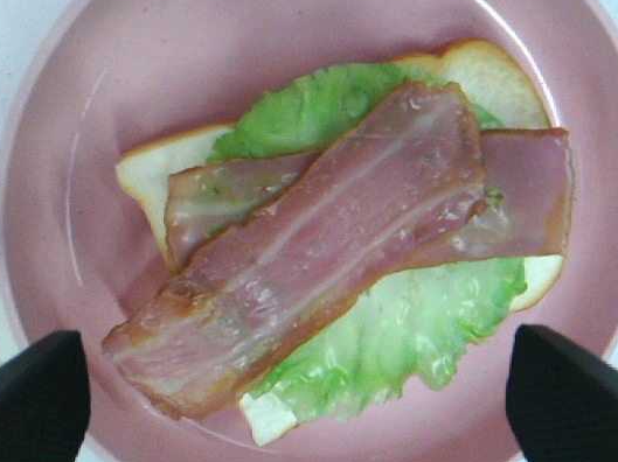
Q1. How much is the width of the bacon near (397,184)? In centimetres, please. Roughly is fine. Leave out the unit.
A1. 4

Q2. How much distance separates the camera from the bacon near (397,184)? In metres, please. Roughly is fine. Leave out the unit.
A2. 0.17

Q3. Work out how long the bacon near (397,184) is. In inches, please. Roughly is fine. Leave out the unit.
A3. 5

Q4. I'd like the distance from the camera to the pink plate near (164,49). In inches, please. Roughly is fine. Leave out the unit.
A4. 7

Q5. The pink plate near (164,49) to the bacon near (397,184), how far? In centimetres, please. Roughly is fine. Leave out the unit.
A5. 8

